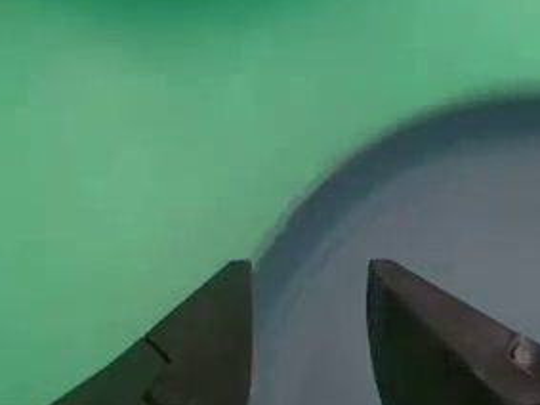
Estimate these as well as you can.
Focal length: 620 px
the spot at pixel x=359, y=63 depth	20 cm.
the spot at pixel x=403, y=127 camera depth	18 cm.
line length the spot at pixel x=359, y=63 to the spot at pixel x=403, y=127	3 cm.
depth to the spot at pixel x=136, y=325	17 cm.
